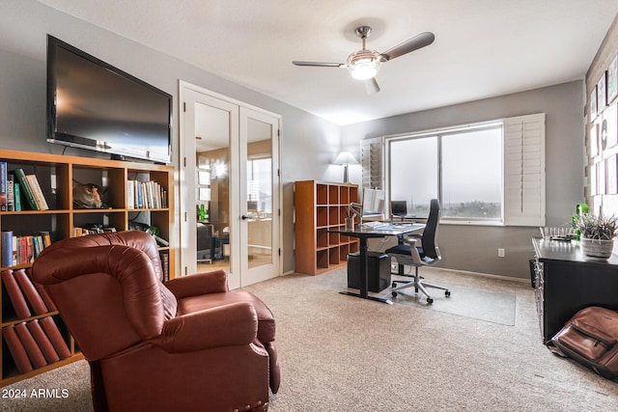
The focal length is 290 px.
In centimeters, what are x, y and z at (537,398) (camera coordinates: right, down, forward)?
(125, 105, 159)

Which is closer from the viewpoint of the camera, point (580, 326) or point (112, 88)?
point (580, 326)

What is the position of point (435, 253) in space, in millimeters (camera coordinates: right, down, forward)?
(1405, 523, 3213)

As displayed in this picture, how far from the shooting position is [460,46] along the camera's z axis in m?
2.84

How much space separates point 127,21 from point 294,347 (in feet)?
9.75

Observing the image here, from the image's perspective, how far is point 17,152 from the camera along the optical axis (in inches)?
69.9

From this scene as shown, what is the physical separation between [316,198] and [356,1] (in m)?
2.67

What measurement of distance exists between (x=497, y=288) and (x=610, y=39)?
2.75m

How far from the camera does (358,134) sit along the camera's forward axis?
18.4 feet

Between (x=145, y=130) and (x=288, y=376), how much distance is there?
2.34 metres

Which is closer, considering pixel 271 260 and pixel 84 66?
pixel 84 66

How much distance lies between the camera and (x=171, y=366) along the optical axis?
1.29 m

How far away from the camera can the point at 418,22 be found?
8.07 feet

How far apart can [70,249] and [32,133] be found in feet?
5.16

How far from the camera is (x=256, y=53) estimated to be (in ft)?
9.78

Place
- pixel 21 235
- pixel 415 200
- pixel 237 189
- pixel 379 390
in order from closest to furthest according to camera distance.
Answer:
pixel 379 390 < pixel 21 235 < pixel 237 189 < pixel 415 200

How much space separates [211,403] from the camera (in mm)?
1337

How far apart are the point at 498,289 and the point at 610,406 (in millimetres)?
2222

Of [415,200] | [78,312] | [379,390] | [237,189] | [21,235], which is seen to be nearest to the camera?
[78,312]

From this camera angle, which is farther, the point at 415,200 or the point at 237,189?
the point at 415,200

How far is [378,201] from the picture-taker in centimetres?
426

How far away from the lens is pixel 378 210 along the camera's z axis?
434 centimetres

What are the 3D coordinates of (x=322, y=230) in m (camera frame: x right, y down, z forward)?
(0.21, 0.39, 4.68)
